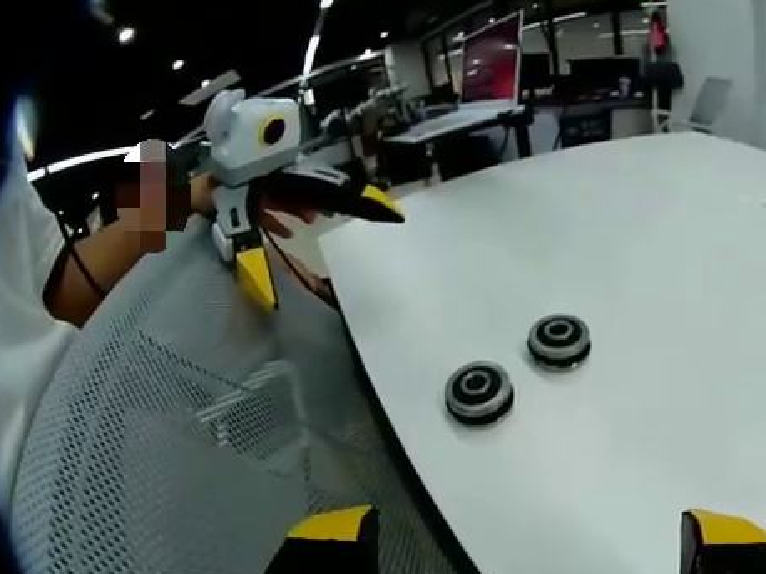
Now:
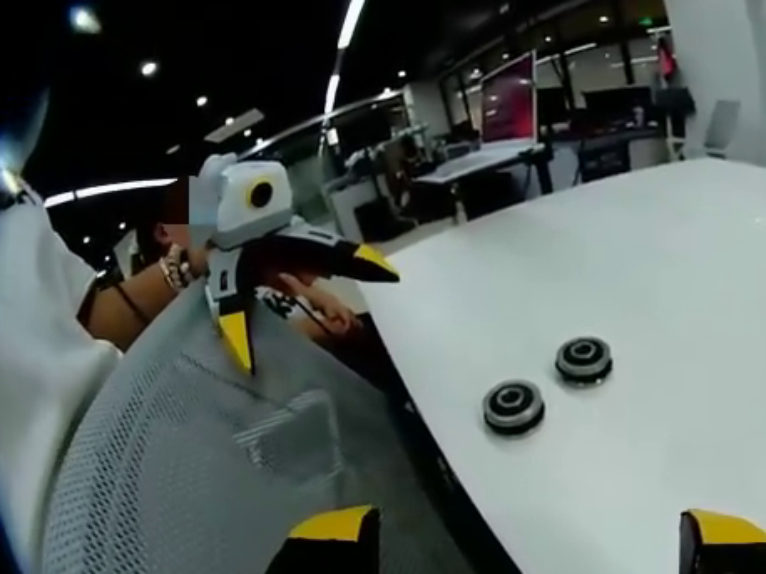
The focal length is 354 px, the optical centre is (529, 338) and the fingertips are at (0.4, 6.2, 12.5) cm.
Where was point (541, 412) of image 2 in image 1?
[510, 398]
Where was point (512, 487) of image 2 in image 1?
[481, 482]
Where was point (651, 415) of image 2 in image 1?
[631, 406]
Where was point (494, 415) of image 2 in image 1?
[457, 403]
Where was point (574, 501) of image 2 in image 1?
[546, 502]
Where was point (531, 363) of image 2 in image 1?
[500, 344]
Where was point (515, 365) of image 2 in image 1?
[483, 346]
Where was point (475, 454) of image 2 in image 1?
[438, 446]
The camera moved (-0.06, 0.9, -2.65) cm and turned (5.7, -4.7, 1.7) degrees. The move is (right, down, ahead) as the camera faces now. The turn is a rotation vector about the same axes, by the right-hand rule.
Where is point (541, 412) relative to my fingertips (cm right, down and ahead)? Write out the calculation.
In image 1: (510, 398)
Lens distortion: small
Without the rotation = (510, 398) rotated by (-5.7, 4.7, -1.7) degrees = (541, 435)
Disparity in y = 435 - 412 = 23 px
Pixels from centre = 435 - 338 = 97 px
Depth = (focal length · move down - pixels from centre · move ahead) / disparity = (354 · 0.9 - 97 · (-2.65)) / 23 = (318.6 - (-257.05)) / 23 = 575.65 / 23 = 25.0 cm
Right of the camera = (x - centre x) · depth / focal length = (541 - 529) · 25.0 / 354 = 0.8 cm
Down from the camera = (y - centre y) · depth / focal length = (412 - 338) · 25.0 / 354 = 5.2 cm
Offset = (right, down, depth) - fingertips = (0.8, 5.2, 25.0) - (0.4, 6.2, 12.5) = (0.4, -1.0, 12.5) cm
If I closed now, would that point be between the fingertips? no
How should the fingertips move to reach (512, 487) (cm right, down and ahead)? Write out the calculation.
In image 1: (481, 482)
Lens distortion: small
Without the rotation = (481, 482) rotated by (-5.7, 4.7, -1.7) degrees = (514, 525)
Disparity in y = 525 - 487 = 38 px
Pixels from centre = 525 - 338 = 187 px
Depth = (focal length · move down - pixels from centre · move ahead) / disparity = (354 · 0.9 - 187 · (-2.65)) / 38 = (318.6 - (-495.55)) / 38 = 814.15 / 38 = 21.4 cm
Right of the camera ≈ -1.1 cm
Down from the camera ≈ 9.6 cm
Offset = (right, down, depth) - fingertips = (-1.1, 9.6, 21.4) - (0.4, 6.2, 12.5) = (-1.5, 3.4, 8.9) cm
If I closed now, would that point be between the fingertips? no
